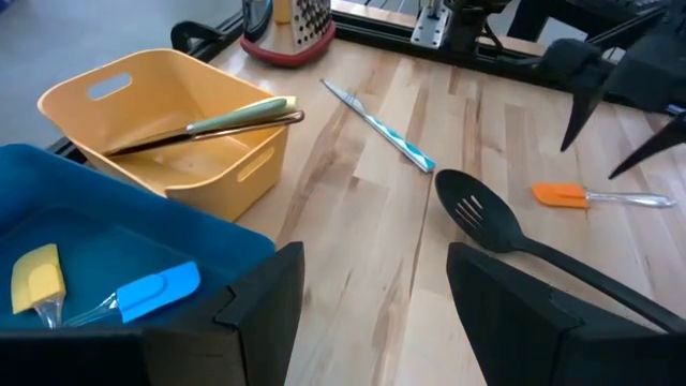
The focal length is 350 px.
> Find the depth of the spot at pixel (459, 349). (Unit: centimeters)
27.2
> Given the spot at pixel (321, 365) and the spot at pixel (390, 136), return the one closer to the camera.
spot at pixel (321, 365)
> depth of the spot at pixel (552, 91)
(Unit: centimeters)
56.2
> Which of the spot at pixel (149, 146) or the spot at pixel (269, 276) is the shorter distance from the camera?
spot at pixel (269, 276)
> Can you tell how far the spot at pixel (615, 232) is from the camera? (Unit: centimeters)
37.1
> How far apart are the spot at pixel (149, 146) and the spot at pixel (552, 91) in real space, point to point? (Unit: centimeters)
59.0
